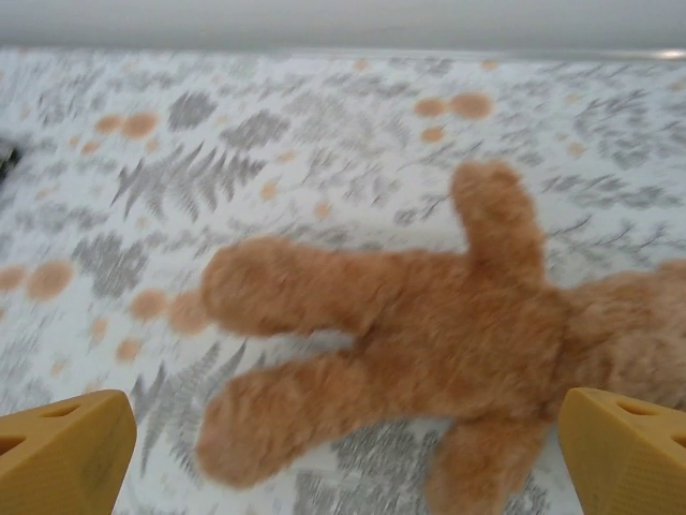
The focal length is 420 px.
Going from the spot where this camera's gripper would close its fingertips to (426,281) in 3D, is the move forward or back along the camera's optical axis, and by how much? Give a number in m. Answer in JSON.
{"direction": "forward", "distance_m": 0.145}

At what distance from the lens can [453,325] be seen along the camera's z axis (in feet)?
0.755

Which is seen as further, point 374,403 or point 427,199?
point 427,199

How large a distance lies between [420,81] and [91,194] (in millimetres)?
362

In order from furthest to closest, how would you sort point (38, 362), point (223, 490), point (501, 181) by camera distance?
point (38, 362), point (223, 490), point (501, 181)

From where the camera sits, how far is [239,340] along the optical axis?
0.329 m

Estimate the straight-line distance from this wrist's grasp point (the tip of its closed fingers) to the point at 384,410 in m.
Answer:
0.164

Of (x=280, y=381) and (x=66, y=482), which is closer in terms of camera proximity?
(x=66, y=482)

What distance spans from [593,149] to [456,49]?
211 millimetres

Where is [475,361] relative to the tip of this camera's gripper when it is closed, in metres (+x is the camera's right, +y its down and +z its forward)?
(0.070, 0.022, 0.134)

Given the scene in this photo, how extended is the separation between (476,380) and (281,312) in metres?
0.112

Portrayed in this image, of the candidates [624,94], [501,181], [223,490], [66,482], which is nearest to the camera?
[66,482]

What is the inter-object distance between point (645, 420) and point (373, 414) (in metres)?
0.183

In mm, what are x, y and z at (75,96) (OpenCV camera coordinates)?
(-329, -196, 512)

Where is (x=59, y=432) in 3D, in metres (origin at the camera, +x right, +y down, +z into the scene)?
(-0.049, 0.030, 0.072)

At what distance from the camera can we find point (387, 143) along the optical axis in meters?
0.413

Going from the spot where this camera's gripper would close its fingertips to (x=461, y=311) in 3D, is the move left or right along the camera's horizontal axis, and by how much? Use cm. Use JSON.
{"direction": "right", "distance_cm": 6.3}

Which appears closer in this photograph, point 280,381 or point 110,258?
point 280,381

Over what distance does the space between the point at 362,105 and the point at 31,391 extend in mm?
391

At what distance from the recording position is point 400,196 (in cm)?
37.9

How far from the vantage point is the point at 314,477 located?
0.899 feet

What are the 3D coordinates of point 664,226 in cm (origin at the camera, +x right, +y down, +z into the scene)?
(25.6, -2.4, 33.4)

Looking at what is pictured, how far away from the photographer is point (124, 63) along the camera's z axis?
0.533 m

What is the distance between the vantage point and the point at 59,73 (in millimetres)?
541

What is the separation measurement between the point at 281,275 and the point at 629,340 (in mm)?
178

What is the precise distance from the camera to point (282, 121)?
1.459ft

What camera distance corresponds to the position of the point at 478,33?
1.626ft
